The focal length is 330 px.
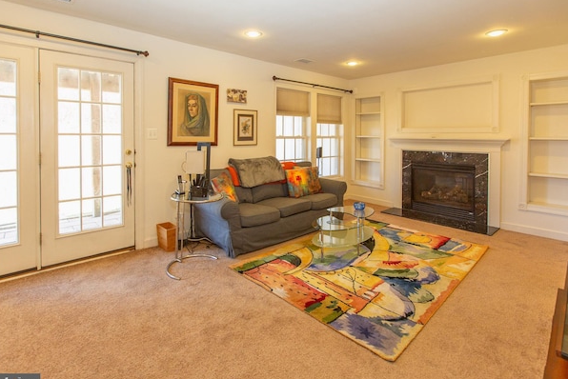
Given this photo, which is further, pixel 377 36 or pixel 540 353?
pixel 377 36

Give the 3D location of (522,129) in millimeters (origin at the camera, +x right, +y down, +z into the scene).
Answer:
(3156, -787, 4463)

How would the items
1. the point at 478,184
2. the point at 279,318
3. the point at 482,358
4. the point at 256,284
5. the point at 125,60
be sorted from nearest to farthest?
the point at 482,358, the point at 279,318, the point at 256,284, the point at 125,60, the point at 478,184

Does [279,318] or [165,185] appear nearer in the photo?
[279,318]

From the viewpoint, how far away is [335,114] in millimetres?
6268

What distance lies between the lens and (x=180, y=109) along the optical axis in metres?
3.97

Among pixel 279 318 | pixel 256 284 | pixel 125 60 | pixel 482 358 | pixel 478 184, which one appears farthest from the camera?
pixel 478 184

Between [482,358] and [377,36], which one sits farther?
[377,36]

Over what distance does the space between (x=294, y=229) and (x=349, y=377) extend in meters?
2.39

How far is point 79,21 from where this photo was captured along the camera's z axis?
126 inches

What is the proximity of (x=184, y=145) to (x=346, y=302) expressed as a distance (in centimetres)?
267

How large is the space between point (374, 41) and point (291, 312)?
3238mm

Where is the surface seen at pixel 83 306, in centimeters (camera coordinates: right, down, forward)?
(-153, 89, 252)

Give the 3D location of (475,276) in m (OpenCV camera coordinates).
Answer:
(1.76, 0.81, 3.10)

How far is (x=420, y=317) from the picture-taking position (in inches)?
94.0

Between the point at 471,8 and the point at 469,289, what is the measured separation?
8.06 feet

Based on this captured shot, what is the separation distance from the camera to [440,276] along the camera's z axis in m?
3.06

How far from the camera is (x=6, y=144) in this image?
2891 millimetres

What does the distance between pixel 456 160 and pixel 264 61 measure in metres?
3.21

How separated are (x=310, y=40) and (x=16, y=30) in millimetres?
2849

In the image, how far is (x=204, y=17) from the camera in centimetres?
319

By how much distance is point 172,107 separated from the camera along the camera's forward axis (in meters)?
3.88

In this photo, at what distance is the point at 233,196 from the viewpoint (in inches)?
151
